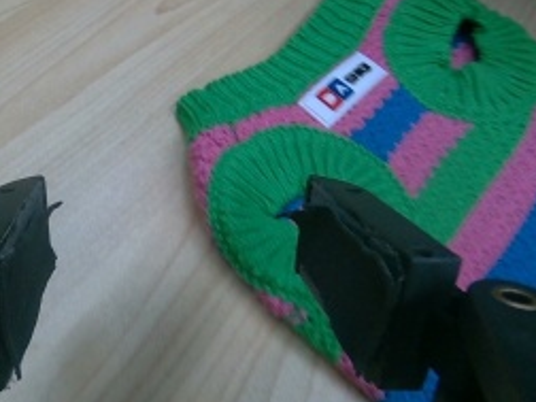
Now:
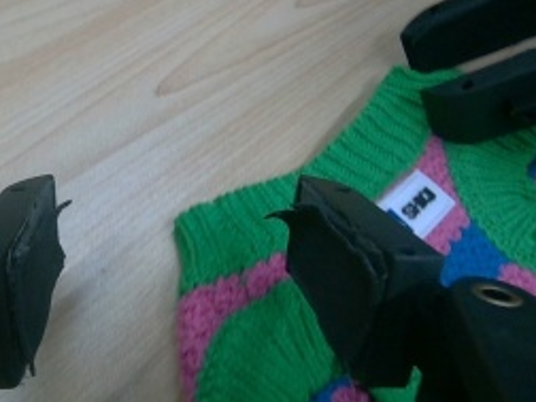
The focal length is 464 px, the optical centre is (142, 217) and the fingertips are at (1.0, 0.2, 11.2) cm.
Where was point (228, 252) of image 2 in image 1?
[220, 112]
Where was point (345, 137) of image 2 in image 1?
[303, 32]
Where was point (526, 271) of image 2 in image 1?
[439, 115]
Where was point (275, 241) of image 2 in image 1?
[252, 107]
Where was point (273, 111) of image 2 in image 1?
[250, 19]
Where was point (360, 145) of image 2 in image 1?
[315, 38]
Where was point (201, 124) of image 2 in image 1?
[194, 31]
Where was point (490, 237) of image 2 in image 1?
[413, 94]
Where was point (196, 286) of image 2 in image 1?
[200, 132]
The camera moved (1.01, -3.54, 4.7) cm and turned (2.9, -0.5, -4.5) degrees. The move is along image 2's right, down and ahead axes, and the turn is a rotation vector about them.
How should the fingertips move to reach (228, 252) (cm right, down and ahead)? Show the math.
In image 1: (220, 112)
Lens distortion: small
Without the rotation = (220, 112) rotated by (-2.9, 0.5, 4.5) degrees = (230, 143)
Shift in y = 143 - 252 = -109 px
Pixels from centre = 143 - 217 = -74 px
Depth = (focal length · move down - pixels from centre · move ahead) / shift = (464 · (-3.54) - (-74) · 4.7) / (-109) = (-1642.56 - (-347.8)) / (-109) = -1294.76 / (-109) = 11.9 cm
Right of the camera = (x - centre x) · depth / focal length = (228 - 142) · 11.9 / 464 = 2.2 cm
Down from the camera = (y - centre y) · depth / focal length = (252 - 217) · 11.9 / 464 = 0.9 cm
From the fingertips = (right, down, depth) - fingertips = (2.2, 0.9, 11.9) - (1.0, 0.2, 11.2) = (1.2, 0.7, 0.7) cm
Between the fingers? yes
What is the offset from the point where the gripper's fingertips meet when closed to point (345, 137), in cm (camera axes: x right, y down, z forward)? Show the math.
In image 1: (303, 32)
Lens distortion: small
Without the rotation = (303, 32) rotated by (-2.9, 0.5, 4.5) degrees = (318, 71)
Shift in y = 71 - 137 = -66 px
Pixels from centre = 71 - 217 = -146 px
Depth = (focal length · move down - pixels from centre · move ahead) / shift = (464 · (-3.54) - (-146) · 4.7) / (-66) = (-1642.56 - (-686.2)) / (-66) = -956.36 / (-66) = 14.5 cm
Right of the camera = (x - centre x) · depth / focal length = (345 - 142) · 14.5 / 464 = 6.3 cm
Down from the camera = (y - centre y) · depth / focal length = (137 - 217) · 14.5 / 464 = -2.5 cm
From the fingertips = (right, down, depth) - fingertips = (6.3, -2.5, 14.5) - (1.0, 0.2, 11.2) = (5.3, -2.7, 3.3) cm
Between the fingers? no
